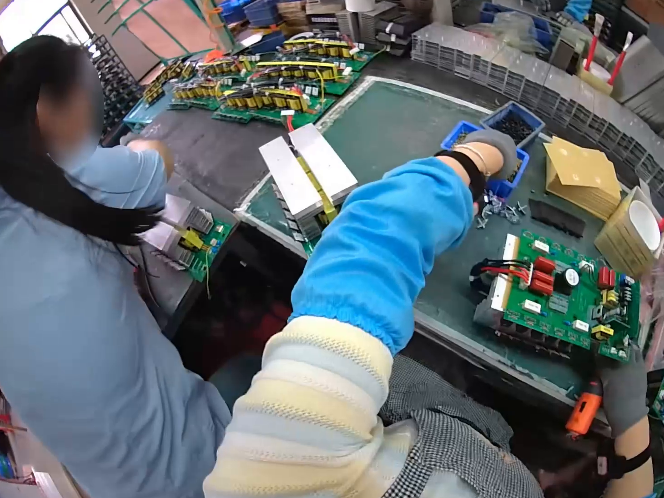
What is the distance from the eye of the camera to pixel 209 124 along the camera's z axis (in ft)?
2.328

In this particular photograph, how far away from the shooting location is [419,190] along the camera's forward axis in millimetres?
241

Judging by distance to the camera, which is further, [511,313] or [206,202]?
[206,202]

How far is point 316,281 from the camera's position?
0.214 m

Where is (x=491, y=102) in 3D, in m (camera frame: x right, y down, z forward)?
(0.380, -0.358, 0.525)

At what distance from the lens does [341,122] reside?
57.5 centimetres

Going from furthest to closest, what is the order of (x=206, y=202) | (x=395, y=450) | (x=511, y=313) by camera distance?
(x=206, y=202)
(x=511, y=313)
(x=395, y=450)

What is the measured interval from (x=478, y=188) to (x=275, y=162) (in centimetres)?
30.3

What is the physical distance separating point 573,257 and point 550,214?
0.544ft

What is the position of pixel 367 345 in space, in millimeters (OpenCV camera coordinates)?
(23, 64, 179)

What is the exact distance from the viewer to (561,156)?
0.358m

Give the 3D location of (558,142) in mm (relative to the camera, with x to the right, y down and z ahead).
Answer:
(421, -202, 368)

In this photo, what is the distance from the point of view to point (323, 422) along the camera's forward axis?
5.42 inches

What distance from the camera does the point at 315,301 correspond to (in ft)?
0.682

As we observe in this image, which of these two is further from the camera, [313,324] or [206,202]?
[206,202]

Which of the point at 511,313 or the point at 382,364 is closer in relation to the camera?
the point at 382,364

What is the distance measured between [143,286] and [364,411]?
1.873 ft

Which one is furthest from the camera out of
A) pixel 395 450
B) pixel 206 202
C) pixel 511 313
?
pixel 206 202

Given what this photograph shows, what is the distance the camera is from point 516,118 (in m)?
0.452

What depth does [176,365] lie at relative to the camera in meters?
0.343

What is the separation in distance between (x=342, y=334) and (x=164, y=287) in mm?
494

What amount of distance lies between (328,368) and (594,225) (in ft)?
1.807

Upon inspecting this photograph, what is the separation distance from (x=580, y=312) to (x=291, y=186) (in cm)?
43.4
